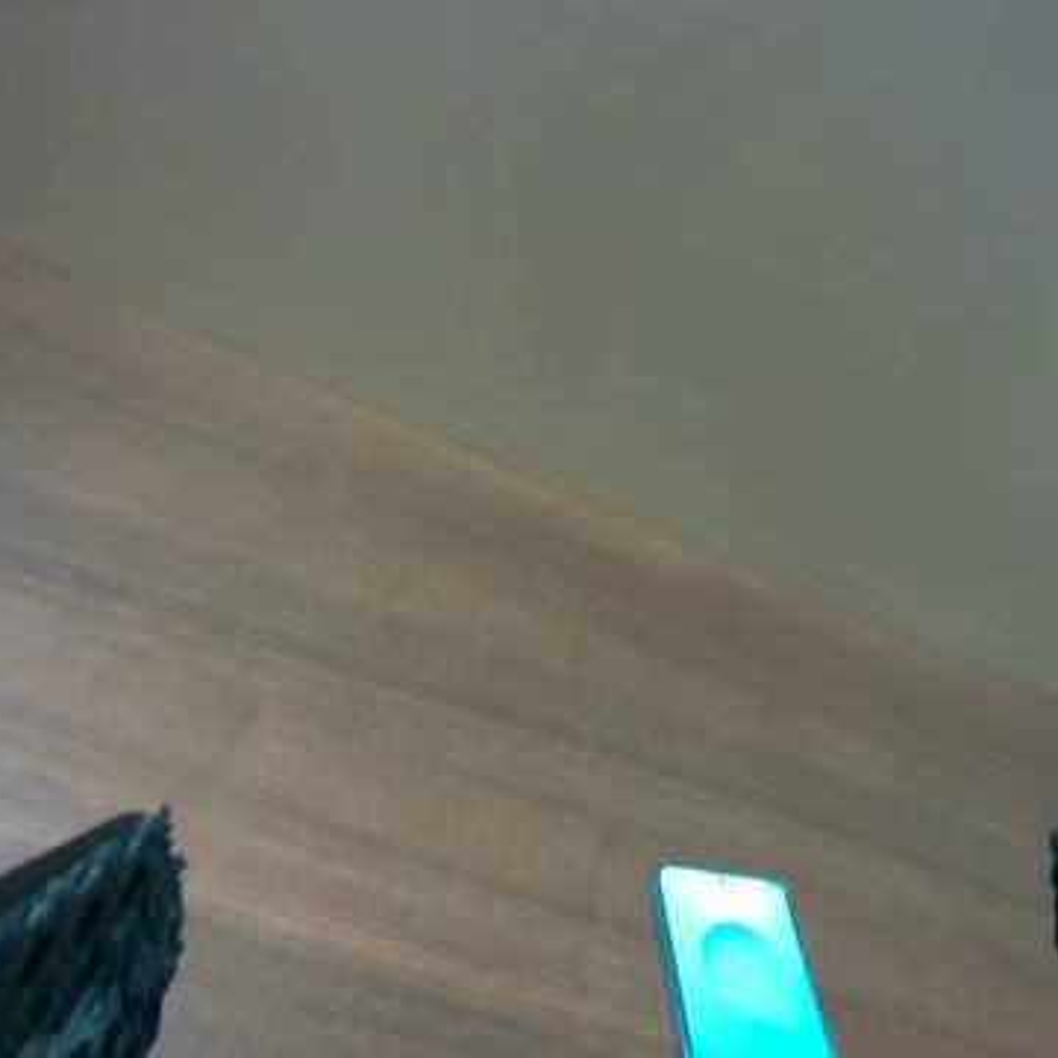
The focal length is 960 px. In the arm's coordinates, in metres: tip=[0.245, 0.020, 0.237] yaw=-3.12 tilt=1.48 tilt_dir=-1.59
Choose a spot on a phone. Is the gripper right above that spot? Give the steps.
Phone: at (747, 1015)
Going straight down, the gripper lands: below the image
Gap right in the image ~ 0.164 m
Gap up in the image ~ 0.159 m
Image right, in the arm's axes = (cos(yaw), sin(yaw)) = (cos(-3.12), sin(-3.12)) = (-1.000, -0.022)
Image up, in the arm's axes = (-sin(yaw), cos(yaw)) = (0.022, -1.000)
Move = gap right * image right + gap up * image up = 0.164 * (-1.000, -0.022) + 0.159 * (0.022, -1.000) = (-0.161, -0.163) m
New position = tip + move = (0.245, 0.020) + (-0.161, -0.163) = (0.084, -0.143) m
Length of the move = sqrt((-0.161)**2 + (-0.163)**2) = 0.229 m
Lined up (within 0.02 m)? 0.229 >= 0.02, so no
